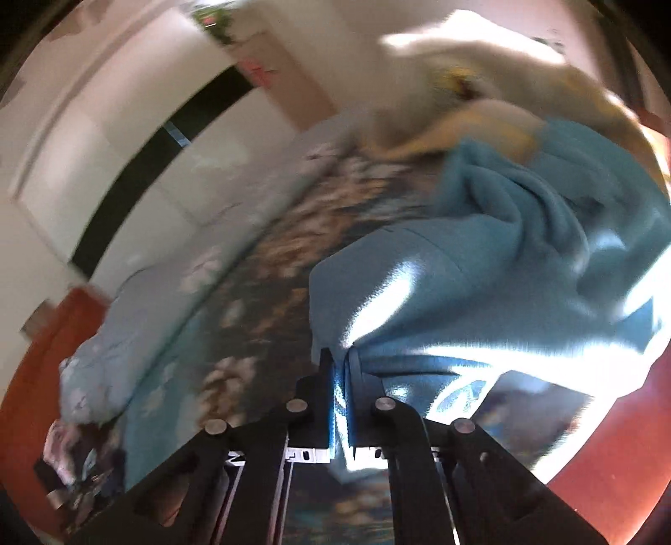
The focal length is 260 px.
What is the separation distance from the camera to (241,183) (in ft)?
5.622

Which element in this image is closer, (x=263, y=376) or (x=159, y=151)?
(x=263, y=376)

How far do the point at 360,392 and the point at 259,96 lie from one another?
206.3 centimetres

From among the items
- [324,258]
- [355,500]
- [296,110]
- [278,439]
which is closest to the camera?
[278,439]

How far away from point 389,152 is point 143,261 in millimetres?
2104

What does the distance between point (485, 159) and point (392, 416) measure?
0.205 meters

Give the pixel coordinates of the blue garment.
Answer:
(524, 268)

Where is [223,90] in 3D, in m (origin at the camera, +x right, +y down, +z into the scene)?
(-0.800, -1.437, 1.322)

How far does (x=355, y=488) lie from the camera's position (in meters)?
0.162

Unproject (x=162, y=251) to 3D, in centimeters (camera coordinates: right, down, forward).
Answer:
(-134.7, -29.2, 168.4)

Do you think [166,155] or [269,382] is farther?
[166,155]

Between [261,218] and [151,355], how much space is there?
1.911 feet

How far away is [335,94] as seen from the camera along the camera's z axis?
2609 mm

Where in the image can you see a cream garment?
(474, 84)

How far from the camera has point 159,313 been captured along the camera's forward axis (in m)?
0.775

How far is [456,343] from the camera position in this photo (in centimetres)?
10.6

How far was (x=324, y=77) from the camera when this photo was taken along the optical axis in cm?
240.3

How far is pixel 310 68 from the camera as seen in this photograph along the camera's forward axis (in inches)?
93.30

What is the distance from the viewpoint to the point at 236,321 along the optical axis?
1.488 feet
